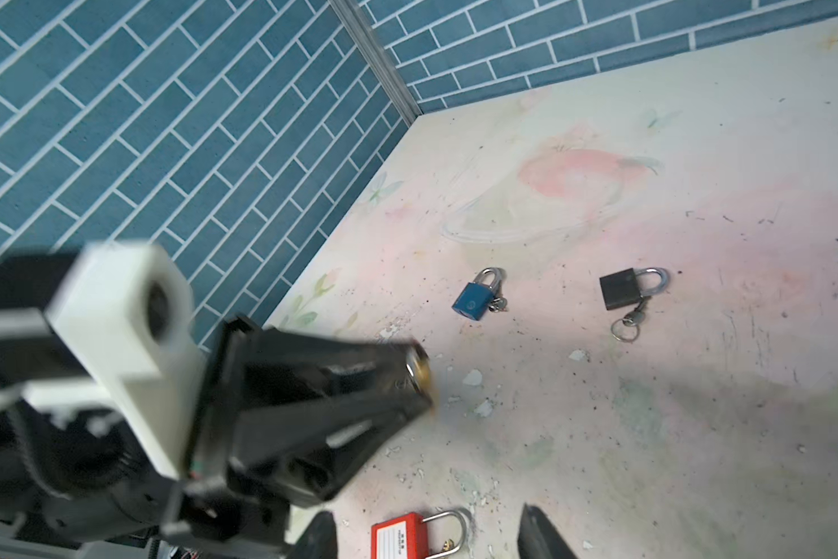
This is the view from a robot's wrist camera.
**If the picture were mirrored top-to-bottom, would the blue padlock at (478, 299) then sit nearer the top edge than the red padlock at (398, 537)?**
no

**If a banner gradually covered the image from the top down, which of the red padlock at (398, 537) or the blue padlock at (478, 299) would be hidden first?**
the blue padlock

